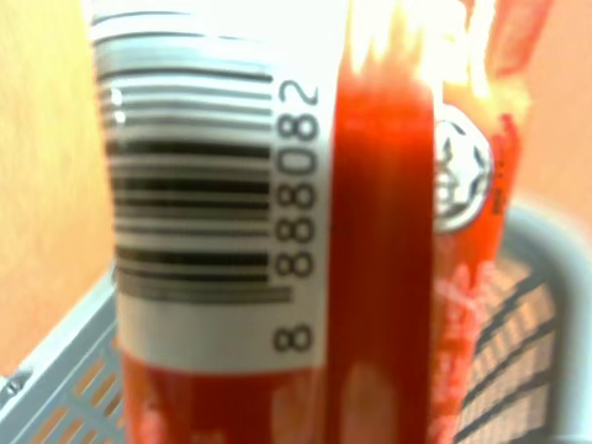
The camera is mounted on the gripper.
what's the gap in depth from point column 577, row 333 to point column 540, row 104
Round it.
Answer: 8 inches
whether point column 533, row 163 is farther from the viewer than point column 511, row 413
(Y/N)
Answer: Y
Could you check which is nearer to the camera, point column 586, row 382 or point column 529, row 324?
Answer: point column 586, row 382
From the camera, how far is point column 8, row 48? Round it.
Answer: 11 inches
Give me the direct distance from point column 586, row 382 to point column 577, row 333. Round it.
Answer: 1 inch
